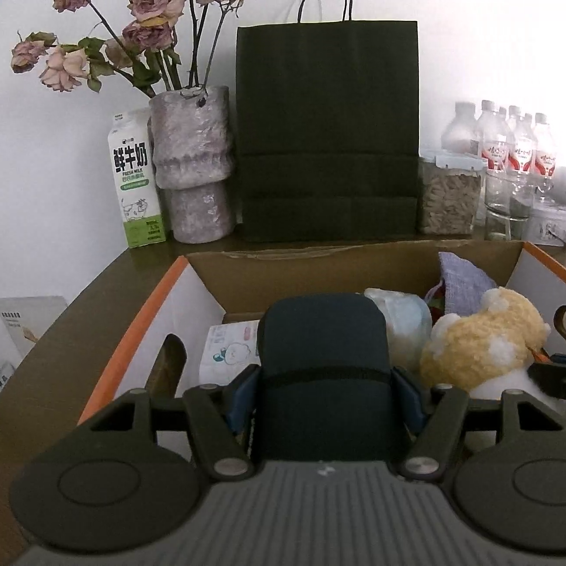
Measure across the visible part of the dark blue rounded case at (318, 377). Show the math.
Actual size ≈ 5.8 cm
Opposite edges: (259, 378), (391, 376)
Size in pixels = sqrt((391 - 259)^2 + (378 - 376)^2) = 132 px
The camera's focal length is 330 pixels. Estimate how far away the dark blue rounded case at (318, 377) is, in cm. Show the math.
Distance = focal length * actual size / size in pixels = 330 * 5.8 / 132 = 14.5 cm
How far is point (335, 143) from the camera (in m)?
0.41
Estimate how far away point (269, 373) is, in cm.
14.0
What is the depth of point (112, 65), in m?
0.33
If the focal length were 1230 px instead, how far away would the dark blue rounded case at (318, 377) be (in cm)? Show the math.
Distance = focal length * actual size / size in pixels = 1230 * 5.8 / 132 = 54.0 cm
